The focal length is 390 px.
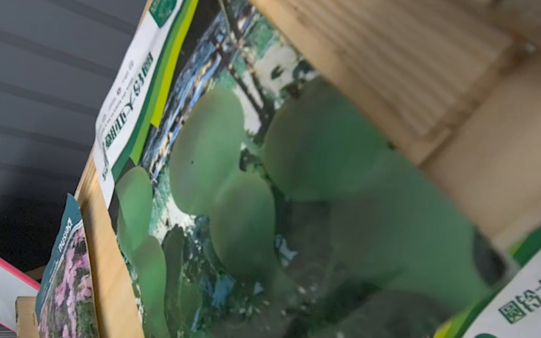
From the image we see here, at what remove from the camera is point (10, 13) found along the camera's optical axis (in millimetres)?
391

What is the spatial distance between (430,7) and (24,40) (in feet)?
1.497

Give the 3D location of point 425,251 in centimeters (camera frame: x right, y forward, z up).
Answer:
(2.7, 7.8, -1.5)

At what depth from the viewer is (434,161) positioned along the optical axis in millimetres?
83

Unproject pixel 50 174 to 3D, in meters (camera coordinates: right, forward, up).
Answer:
(-0.323, 0.524, -0.005)

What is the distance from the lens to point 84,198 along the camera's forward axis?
234 millimetres

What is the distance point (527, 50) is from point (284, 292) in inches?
2.44

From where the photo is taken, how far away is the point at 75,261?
0.203 m

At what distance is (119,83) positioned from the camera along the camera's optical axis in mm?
214

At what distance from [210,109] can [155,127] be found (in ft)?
0.136

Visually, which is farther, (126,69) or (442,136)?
(126,69)

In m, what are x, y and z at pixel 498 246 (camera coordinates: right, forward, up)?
(0.036, 0.071, -0.012)

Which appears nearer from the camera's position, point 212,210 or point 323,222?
point 323,222

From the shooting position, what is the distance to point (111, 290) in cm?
17.8

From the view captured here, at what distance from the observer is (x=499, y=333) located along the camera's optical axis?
0.240 metres

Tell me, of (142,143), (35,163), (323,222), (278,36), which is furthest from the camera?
(35,163)

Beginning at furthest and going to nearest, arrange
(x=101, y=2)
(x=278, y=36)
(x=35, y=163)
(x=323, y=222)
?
(x=35, y=163)
(x=101, y=2)
(x=278, y=36)
(x=323, y=222)

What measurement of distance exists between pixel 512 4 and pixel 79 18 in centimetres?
45.5

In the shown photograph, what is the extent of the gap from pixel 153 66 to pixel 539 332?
0.772 ft

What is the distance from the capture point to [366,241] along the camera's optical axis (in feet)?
0.284

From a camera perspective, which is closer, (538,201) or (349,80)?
(538,201)

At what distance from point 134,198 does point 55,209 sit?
0.485 meters

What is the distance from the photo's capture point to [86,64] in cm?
46.1
